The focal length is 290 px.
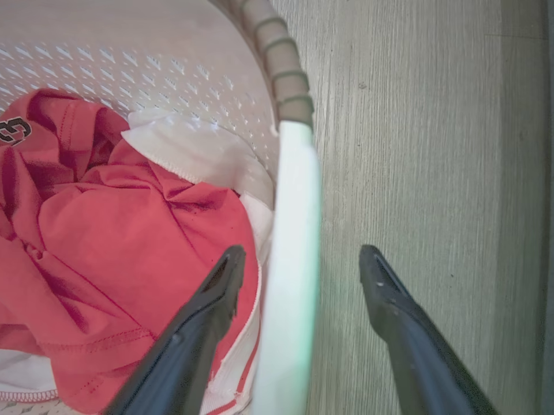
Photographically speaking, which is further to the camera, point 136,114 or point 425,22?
point 425,22

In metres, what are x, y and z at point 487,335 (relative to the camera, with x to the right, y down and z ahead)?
(0.154, 0.094, 0.194)

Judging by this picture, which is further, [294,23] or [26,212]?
[294,23]

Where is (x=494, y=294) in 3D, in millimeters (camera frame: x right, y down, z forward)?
(160, 65, 196)

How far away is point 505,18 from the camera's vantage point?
215 millimetres

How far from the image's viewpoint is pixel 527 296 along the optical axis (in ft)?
0.62

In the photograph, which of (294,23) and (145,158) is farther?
(294,23)

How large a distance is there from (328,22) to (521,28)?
16.2 centimetres

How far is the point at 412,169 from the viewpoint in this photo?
0.22m

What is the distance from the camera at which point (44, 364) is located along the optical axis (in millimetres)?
184

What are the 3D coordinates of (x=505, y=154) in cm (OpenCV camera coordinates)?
(17.7, -4.1, 20.4)

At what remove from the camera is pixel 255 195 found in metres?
0.18

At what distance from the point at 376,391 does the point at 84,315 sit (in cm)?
20.1

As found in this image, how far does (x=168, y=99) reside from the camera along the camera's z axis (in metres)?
0.17

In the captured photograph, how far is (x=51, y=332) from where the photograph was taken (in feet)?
0.50

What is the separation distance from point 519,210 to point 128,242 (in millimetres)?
272

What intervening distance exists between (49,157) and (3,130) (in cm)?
3.5

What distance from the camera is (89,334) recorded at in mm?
153

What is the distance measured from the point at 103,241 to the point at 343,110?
0.20 m

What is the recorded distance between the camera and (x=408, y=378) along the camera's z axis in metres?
0.06

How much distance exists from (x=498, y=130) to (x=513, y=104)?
2.4cm
